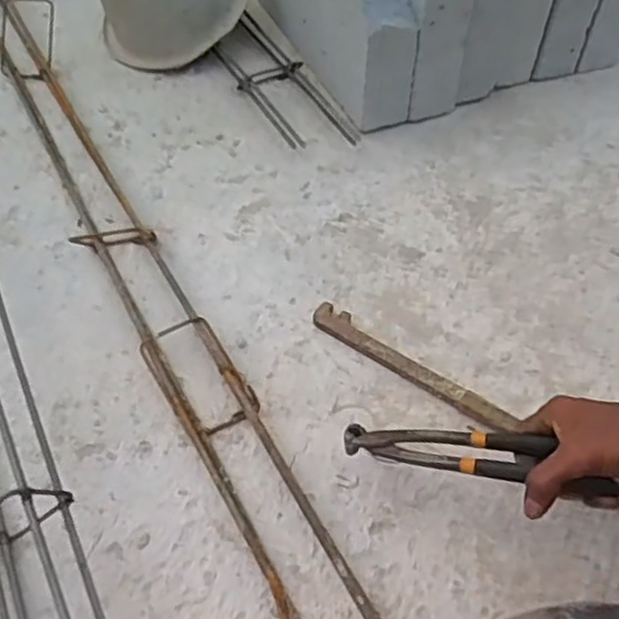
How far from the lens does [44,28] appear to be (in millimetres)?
1110

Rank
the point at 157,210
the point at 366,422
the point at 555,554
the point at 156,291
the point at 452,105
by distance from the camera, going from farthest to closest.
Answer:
the point at 452,105
the point at 157,210
the point at 156,291
the point at 366,422
the point at 555,554

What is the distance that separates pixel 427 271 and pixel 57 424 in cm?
44.4

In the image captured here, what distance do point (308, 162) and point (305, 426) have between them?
40.6 cm

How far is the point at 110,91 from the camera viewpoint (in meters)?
1.048

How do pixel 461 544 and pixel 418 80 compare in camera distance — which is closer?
pixel 461 544

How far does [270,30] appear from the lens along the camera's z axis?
3.912ft

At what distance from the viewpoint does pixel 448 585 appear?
616 mm

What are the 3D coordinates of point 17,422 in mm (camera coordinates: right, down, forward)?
(-291, 112, 710)

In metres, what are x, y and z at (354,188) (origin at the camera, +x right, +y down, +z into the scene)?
(0.059, -0.162, 0.942)

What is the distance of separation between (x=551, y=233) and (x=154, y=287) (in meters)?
0.487

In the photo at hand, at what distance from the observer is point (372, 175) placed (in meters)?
0.952

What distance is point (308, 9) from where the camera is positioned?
1040 millimetres

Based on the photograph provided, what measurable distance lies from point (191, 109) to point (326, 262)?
34.9 centimetres

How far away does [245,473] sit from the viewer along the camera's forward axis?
680 mm

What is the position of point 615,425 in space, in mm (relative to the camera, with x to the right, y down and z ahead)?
(234, 88, 555)

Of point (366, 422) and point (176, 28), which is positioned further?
point (176, 28)

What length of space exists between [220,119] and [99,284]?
329 millimetres

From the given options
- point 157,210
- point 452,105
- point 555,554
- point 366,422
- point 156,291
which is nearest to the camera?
point 555,554

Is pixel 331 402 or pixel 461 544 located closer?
pixel 461 544

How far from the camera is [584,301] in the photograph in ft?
2.697

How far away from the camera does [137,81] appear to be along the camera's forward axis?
106.7cm

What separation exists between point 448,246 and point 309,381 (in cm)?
26.4
